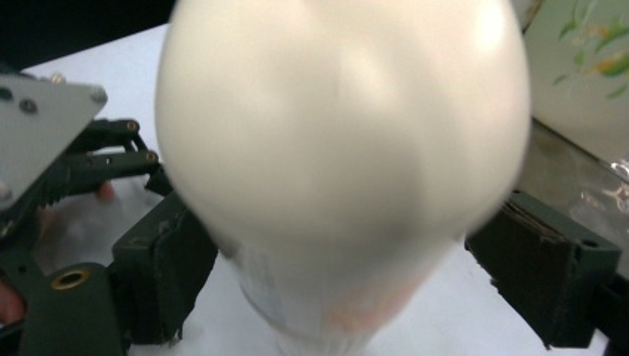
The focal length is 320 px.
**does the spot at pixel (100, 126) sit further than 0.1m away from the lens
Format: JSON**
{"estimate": true}

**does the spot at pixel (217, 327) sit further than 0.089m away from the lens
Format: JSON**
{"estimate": true}

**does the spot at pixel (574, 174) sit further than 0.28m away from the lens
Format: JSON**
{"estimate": false}

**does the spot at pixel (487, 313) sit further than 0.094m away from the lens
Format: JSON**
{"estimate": true}

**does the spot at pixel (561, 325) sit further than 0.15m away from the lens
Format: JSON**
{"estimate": false}

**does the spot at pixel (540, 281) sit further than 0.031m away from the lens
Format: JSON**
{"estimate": true}

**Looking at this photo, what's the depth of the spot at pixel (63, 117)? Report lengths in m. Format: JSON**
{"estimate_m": 0.123}

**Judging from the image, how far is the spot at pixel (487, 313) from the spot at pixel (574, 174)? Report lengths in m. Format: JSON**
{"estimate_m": 0.091}

